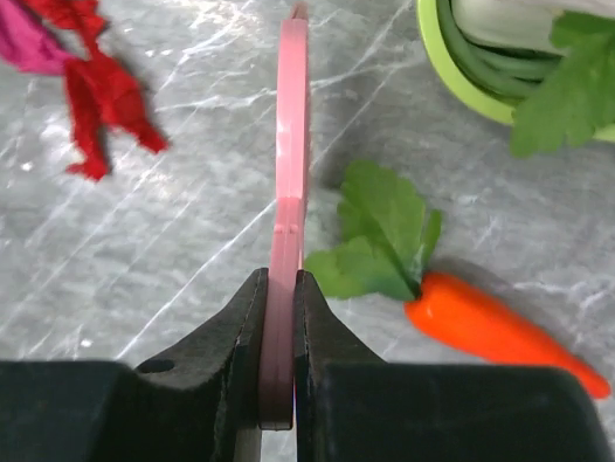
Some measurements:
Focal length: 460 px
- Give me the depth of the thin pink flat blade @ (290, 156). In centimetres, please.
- The thin pink flat blade @ (290, 156) sits about 15 centimetres away.
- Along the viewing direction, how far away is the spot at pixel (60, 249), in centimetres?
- The depth is 34 centimetres.
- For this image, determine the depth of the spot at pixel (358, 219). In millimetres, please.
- Approximately 292 millimetres.
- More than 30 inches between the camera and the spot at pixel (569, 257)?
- No
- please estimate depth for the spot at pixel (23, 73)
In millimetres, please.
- 299 millimetres.
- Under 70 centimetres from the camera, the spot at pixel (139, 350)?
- Yes
